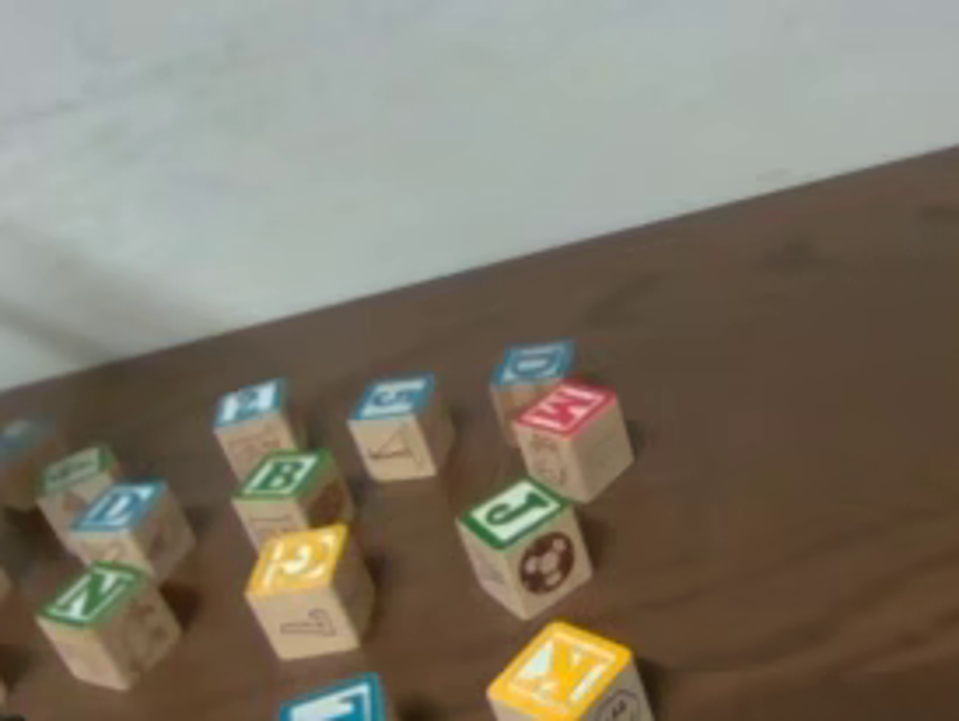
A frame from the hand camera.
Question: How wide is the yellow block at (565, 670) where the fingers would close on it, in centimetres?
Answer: 2.8

